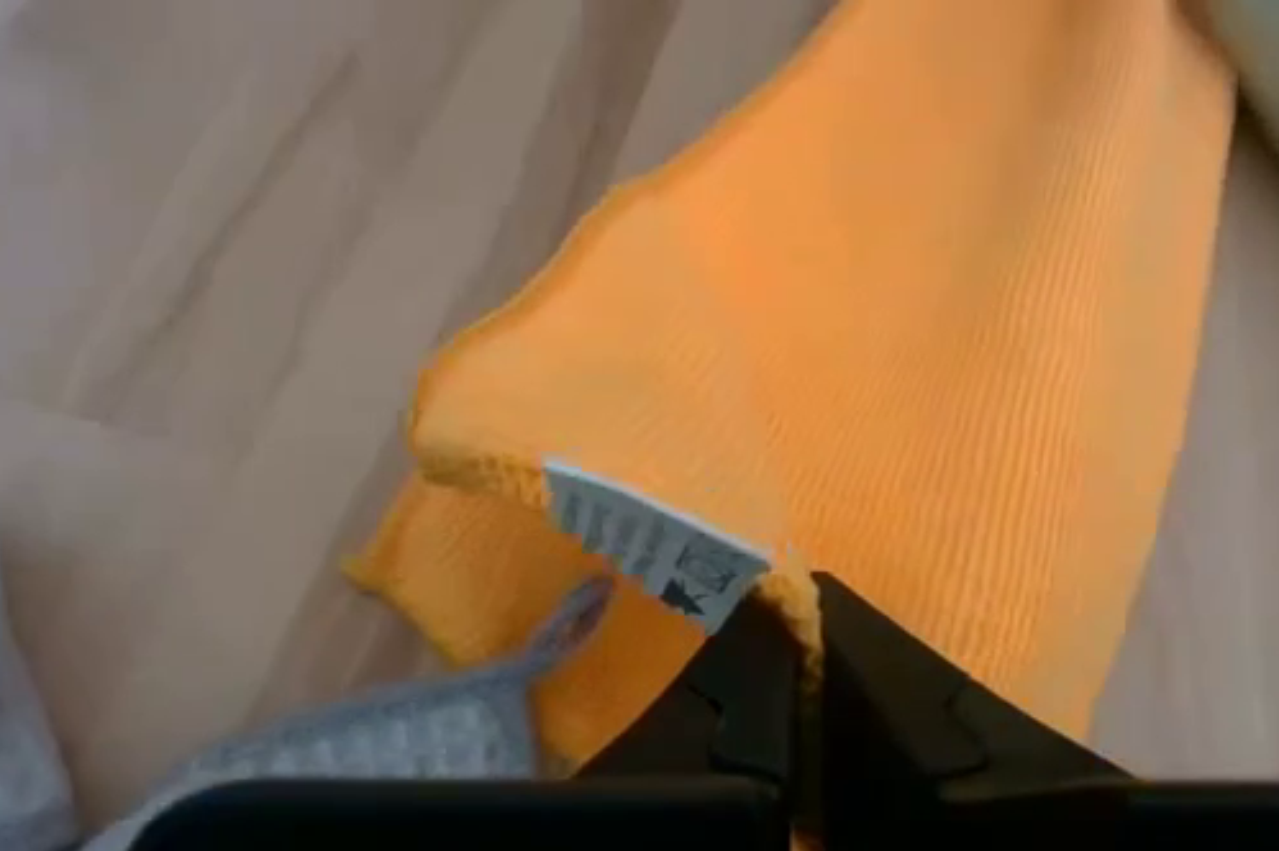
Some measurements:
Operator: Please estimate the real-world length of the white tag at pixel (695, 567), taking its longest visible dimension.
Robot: around 0.027 m
